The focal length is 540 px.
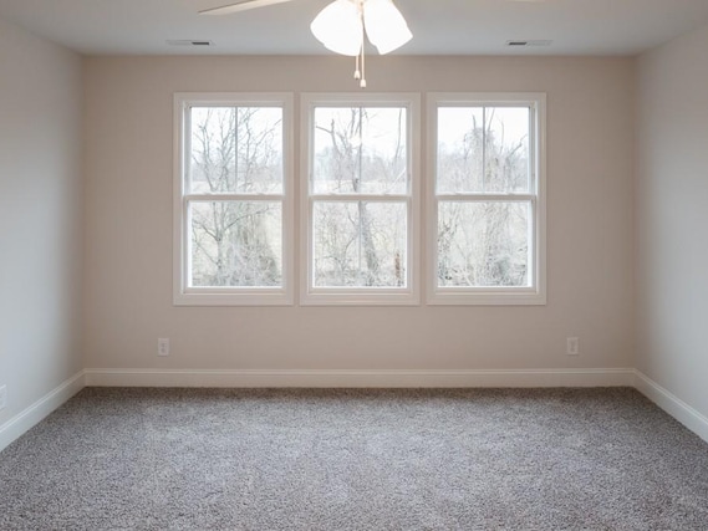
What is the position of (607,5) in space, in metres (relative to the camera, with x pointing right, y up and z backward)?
(1.46, 1.50, -3.05)

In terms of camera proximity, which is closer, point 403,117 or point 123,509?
point 123,509

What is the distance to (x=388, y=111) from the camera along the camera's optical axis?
420cm

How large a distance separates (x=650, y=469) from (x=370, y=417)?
5.50 ft

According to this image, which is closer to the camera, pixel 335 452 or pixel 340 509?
pixel 340 509

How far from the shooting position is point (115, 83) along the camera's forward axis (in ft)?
13.6

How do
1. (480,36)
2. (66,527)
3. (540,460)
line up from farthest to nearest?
1. (480,36)
2. (540,460)
3. (66,527)

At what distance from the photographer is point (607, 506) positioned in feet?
8.17

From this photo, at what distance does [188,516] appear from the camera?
2441 millimetres

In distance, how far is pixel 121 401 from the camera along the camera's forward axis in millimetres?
3930

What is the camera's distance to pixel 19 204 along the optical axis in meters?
3.40

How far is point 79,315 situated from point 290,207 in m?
1.83

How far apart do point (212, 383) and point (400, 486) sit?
2.05 m

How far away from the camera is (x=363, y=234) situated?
4.25 meters

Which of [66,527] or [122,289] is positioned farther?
[122,289]

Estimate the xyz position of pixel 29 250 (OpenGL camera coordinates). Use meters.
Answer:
(-2.10, 0.10, -3.51)

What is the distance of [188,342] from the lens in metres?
4.23

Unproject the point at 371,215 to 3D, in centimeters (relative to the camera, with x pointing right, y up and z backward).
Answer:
(14, 39, -423)

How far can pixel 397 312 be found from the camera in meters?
4.20

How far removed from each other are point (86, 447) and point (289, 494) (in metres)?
1.38

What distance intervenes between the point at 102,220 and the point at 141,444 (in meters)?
1.84

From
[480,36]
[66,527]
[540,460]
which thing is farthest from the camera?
[480,36]

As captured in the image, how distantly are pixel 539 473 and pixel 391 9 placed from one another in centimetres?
238
